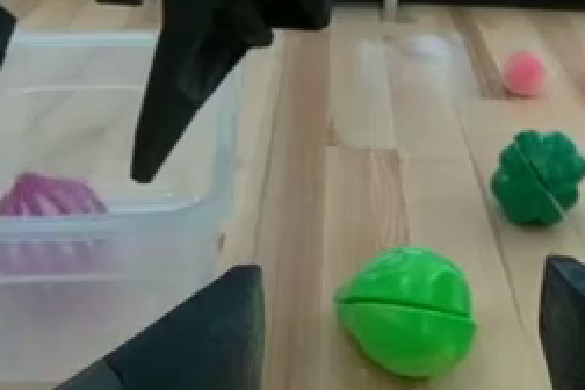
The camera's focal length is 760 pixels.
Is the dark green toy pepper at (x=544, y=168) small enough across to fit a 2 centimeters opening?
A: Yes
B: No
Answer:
B
